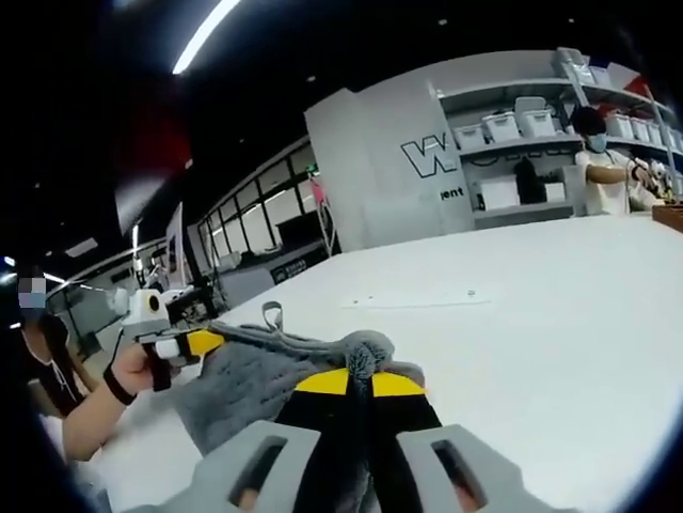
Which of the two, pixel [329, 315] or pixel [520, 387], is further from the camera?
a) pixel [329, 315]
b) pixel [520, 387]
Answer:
a
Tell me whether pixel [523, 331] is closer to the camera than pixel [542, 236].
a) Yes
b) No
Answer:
a
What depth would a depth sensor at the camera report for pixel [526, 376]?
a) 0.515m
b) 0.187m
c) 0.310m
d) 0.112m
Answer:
d
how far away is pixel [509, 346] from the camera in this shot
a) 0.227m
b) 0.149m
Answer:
b
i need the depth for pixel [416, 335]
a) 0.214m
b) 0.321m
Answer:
a
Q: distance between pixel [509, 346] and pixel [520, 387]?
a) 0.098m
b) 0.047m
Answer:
b
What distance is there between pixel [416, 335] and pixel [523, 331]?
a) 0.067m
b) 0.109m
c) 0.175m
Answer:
b
